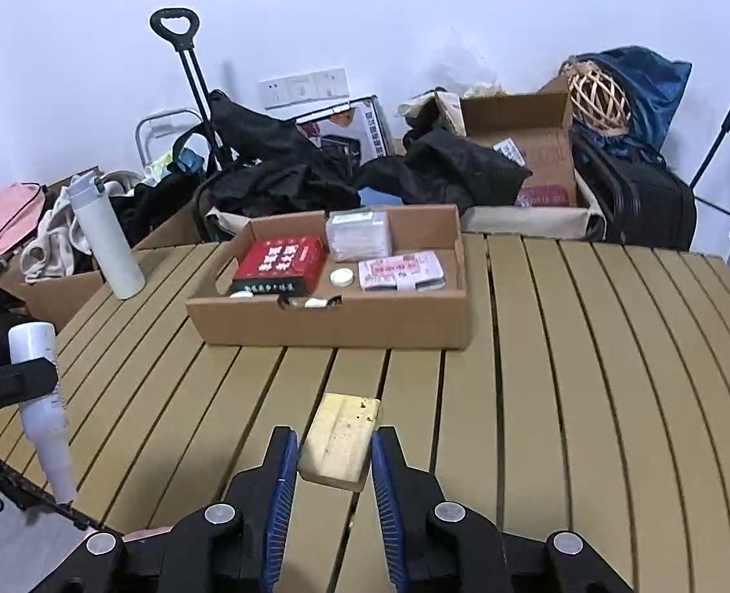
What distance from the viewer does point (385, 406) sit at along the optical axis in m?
0.358

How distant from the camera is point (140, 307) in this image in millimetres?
563

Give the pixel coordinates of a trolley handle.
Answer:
(176,24)

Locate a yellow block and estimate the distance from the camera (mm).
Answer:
(341,433), 122 mm

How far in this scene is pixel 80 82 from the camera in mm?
983

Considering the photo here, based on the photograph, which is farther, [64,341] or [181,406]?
[64,341]

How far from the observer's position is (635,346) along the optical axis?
1.214 feet

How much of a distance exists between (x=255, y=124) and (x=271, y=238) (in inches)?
16.94

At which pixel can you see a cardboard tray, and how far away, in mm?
(328, 326), 407 mm

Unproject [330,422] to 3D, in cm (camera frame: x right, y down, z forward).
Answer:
(-1.1, 4.1, 12.5)

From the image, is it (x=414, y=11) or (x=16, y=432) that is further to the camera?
(x=414, y=11)

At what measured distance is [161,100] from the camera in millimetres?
1028

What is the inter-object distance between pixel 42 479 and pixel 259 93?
106.1 cm

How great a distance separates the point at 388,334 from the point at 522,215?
347 millimetres

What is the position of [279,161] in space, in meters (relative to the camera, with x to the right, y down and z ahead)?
(-0.183, -0.302, 0.834)

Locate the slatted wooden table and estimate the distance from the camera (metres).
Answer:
[599,382], 0.342 metres

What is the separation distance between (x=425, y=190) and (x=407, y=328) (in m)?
0.302

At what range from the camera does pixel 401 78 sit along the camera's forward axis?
3.042ft

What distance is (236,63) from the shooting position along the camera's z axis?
957mm

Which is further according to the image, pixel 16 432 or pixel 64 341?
pixel 64 341

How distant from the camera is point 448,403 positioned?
1.158 feet

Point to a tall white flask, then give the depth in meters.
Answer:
[108,239], 0.534 meters
